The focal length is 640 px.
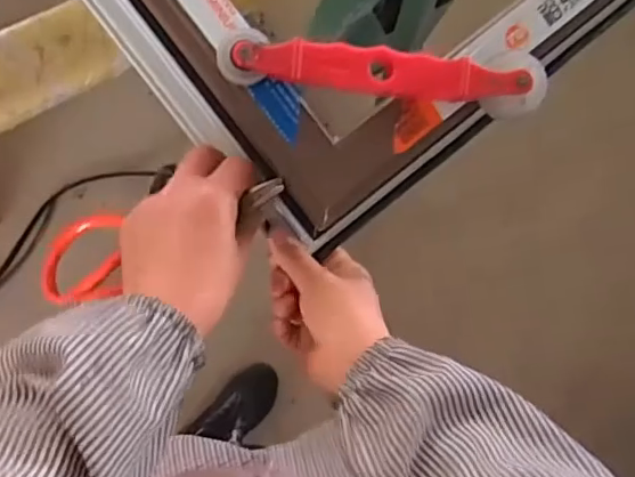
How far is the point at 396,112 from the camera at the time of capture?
15.77 inches

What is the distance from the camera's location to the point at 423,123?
1.328 ft

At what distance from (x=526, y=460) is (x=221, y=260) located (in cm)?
19.8

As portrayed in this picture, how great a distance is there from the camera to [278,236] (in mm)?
443

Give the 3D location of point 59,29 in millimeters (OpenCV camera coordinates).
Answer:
(-179, -146, 435)

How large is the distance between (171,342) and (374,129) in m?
0.179

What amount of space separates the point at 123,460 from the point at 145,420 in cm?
2.2

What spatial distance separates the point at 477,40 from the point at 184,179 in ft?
0.676

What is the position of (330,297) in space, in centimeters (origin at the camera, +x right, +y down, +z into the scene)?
(0.8, 3.7, 40.7)

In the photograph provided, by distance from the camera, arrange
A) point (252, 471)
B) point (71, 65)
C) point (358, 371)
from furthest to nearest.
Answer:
point (252, 471), point (71, 65), point (358, 371)

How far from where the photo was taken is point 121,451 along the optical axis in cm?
30.1

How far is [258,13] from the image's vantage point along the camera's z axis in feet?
4.441

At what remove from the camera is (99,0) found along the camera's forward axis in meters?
0.435

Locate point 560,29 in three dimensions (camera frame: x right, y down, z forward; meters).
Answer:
(0.159, -0.138, 0.430)

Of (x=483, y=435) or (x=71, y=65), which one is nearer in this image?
(x=483, y=435)

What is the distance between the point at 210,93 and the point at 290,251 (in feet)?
0.385

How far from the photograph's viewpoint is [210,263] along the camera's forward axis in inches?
14.65

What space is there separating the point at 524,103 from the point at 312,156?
5.29 inches

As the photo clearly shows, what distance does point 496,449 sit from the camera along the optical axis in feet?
1.134

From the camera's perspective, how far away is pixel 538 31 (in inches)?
16.65

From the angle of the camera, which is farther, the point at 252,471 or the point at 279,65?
the point at 252,471

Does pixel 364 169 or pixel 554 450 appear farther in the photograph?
pixel 364 169

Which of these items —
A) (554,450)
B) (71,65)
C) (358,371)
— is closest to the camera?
(554,450)
